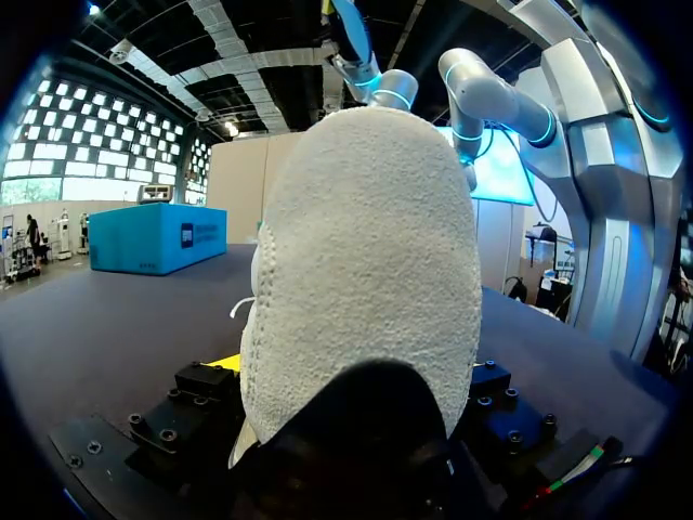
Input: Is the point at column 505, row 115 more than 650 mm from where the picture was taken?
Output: Nope
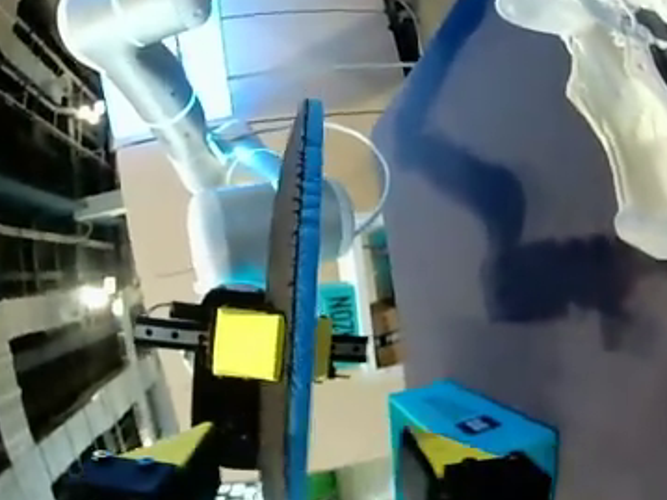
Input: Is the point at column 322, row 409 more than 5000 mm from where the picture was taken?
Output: Nope
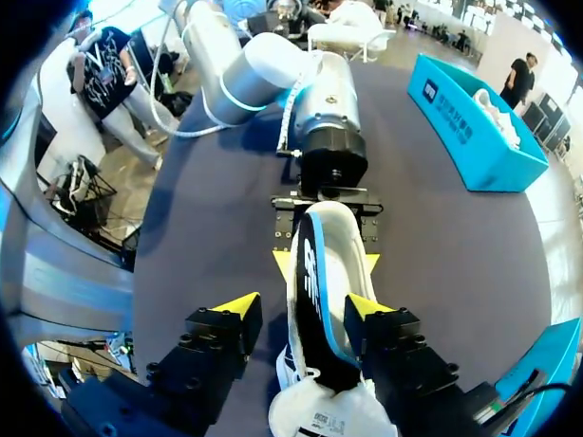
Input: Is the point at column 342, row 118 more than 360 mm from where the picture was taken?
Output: Nope
